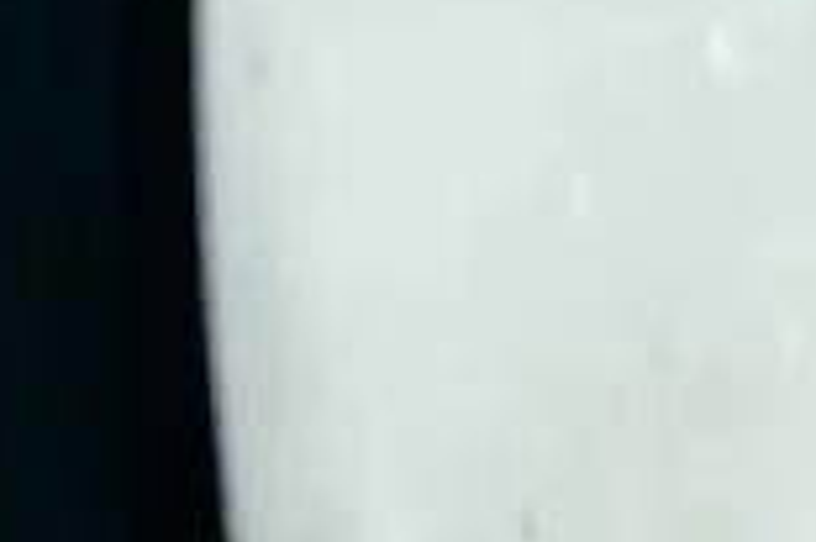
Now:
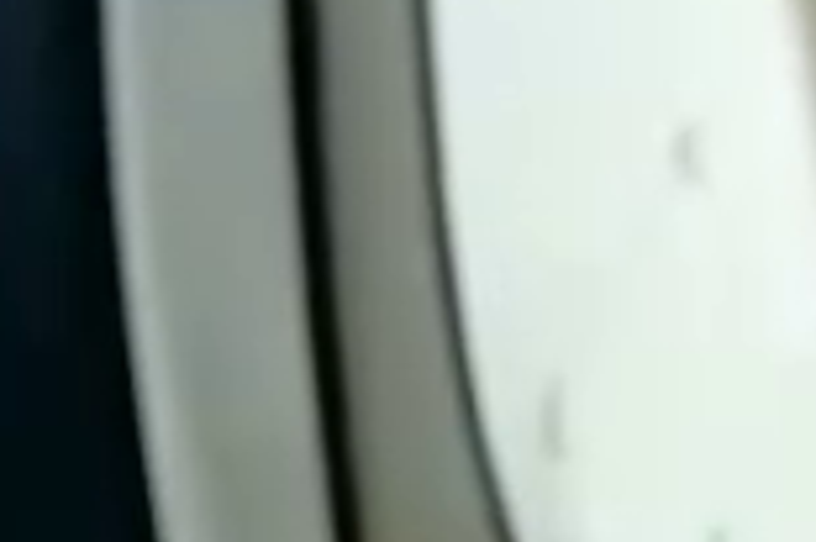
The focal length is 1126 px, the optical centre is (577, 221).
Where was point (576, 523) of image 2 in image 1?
[341, 384]
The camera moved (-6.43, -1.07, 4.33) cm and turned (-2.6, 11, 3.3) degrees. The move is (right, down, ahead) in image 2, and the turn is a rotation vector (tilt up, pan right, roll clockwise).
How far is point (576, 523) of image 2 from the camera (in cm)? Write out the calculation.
Same point in image 1: (341, 384)
Lens distortion: small
Corrected for the turn = (341, 384) rotated by (2.6, -11, -3.3) degrees = (114, 361)
Shift in x = 114 - 576 = -462 px
Pixels from centre = 114 - 577 = -463 px
Depth = (focal length * move right - pixels from centre * move ahead) / shift = (1126 * (-6.43) - (-463) * 4.33) / (-462) = (-7240.18 - (-2004.79)) / (-462) = -5235.39 / (-462) = 11.3 cm
